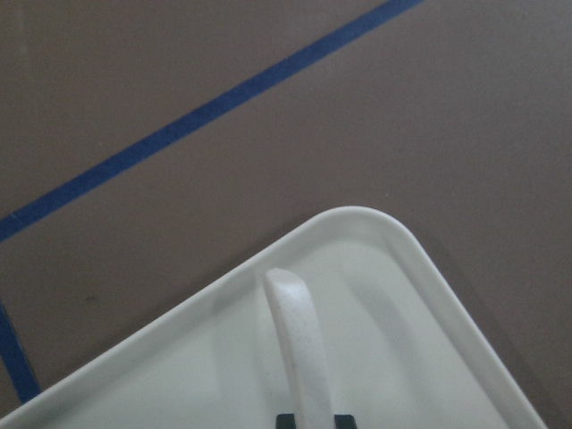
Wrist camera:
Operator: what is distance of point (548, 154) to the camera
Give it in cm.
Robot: 21.0 cm
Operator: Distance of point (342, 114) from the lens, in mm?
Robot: 214 mm
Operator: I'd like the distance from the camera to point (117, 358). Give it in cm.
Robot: 18.5 cm
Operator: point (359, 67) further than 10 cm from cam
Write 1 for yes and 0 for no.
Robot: 1
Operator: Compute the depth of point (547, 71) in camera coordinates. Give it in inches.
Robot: 8.6 in
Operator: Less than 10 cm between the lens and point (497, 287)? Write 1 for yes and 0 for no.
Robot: 0
